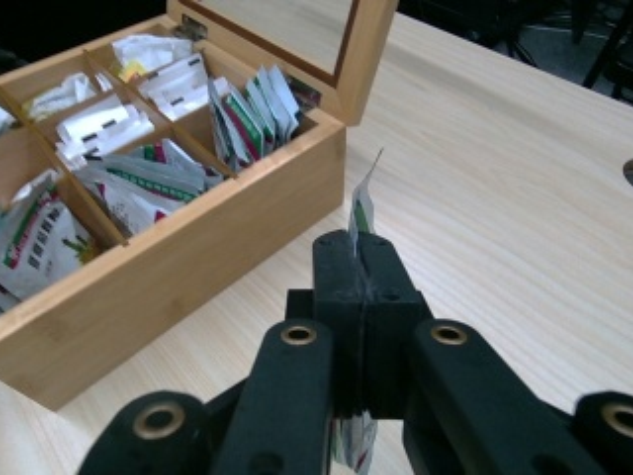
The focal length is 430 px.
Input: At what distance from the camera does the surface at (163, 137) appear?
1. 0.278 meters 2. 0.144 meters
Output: 1
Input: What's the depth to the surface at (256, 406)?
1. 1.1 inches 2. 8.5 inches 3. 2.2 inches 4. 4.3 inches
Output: 3
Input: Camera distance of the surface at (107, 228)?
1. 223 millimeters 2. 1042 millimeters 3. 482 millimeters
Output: 1
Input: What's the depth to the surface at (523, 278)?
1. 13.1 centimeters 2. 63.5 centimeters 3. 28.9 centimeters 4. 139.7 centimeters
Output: 3
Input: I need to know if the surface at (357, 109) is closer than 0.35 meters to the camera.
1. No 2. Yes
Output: 2
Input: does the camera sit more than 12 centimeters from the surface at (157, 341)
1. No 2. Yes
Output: 2
